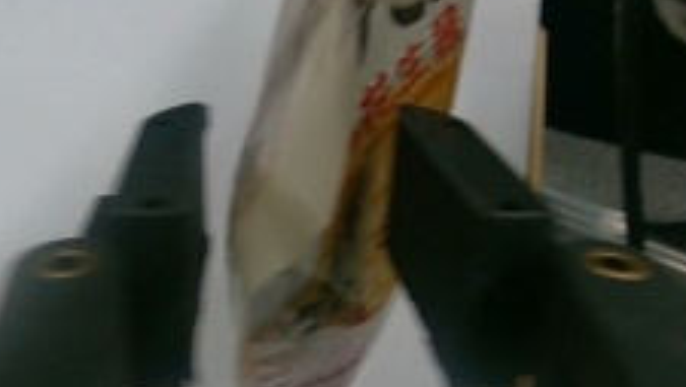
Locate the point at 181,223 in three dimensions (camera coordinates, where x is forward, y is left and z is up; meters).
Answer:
(0.080, 0.020, -0.004)

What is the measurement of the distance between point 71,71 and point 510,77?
257mm

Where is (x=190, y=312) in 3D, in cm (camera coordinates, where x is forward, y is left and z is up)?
(8.3, 2.0, -1.5)

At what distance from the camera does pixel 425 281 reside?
0.337ft

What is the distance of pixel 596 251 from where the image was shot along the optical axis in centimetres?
8.8

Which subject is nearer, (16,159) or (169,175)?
(169,175)

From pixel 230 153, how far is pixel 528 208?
0.224 meters

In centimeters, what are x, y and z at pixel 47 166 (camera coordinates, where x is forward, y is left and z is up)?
(26.1, 12.3, 1.1)

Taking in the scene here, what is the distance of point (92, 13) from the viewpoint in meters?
0.347

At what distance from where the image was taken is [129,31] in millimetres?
344

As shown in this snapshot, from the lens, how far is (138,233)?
0.259ft

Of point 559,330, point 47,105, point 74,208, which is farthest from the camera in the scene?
point 47,105

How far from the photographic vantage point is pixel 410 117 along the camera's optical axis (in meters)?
0.110

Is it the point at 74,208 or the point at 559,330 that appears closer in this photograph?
the point at 559,330

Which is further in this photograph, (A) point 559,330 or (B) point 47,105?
(B) point 47,105

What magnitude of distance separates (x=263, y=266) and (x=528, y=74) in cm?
34.6

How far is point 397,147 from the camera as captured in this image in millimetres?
110

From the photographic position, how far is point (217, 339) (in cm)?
22.8

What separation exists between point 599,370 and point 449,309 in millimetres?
26

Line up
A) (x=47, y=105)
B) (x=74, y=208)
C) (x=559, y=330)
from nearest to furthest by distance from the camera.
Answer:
(x=559, y=330) → (x=74, y=208) → (x=47, y=105)

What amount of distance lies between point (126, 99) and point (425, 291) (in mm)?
241

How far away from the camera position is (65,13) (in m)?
0.340

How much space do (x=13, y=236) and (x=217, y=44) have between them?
168 millimetres
